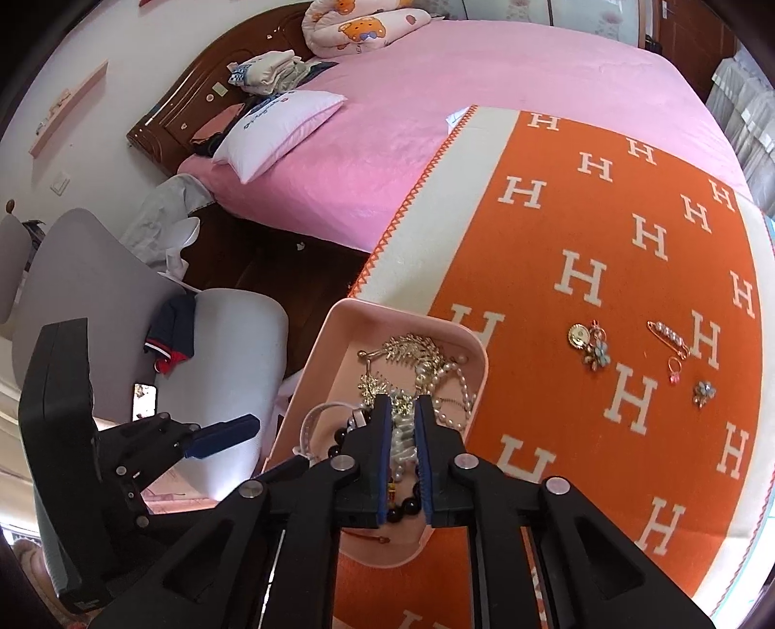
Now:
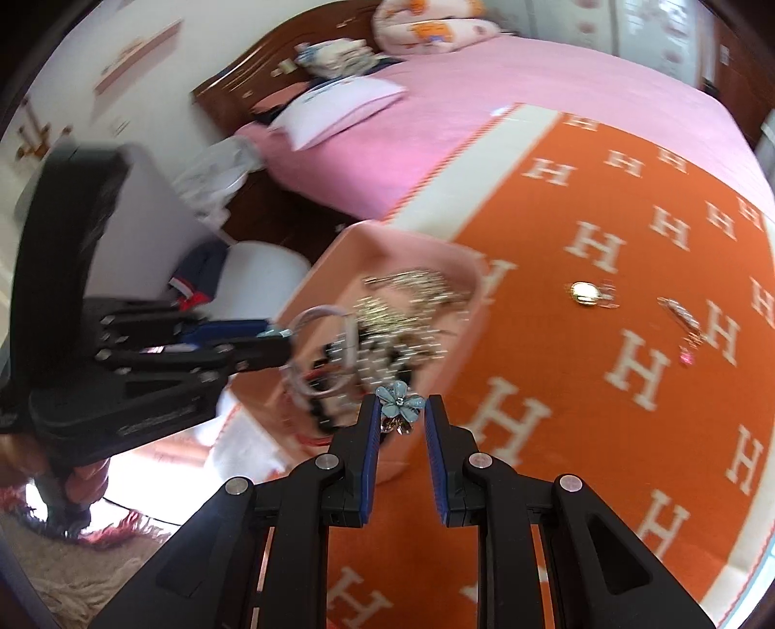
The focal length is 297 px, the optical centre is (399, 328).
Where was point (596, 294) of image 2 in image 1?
[587, 333]
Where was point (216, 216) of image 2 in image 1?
[176, 267]
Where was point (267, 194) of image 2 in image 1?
[220, 226]
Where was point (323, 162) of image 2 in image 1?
[274, 190]
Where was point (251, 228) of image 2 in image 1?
[212, 264]
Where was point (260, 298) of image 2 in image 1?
[240, 348]
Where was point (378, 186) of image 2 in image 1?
[334, 208]
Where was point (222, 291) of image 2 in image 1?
[198, 344]
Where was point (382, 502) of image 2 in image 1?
[424, 559]
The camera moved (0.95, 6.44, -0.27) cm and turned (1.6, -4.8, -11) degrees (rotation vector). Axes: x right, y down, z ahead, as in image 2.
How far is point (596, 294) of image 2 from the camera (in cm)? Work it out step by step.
In image 1: (587, 333)
Lens distortion: too large to triangulate
Depth ≈ 19.0 cm
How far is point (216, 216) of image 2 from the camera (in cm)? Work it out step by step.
In image 1: (176, 267)
Lens distortion: too large to triangulate
Depth ≈ 74.2 cm
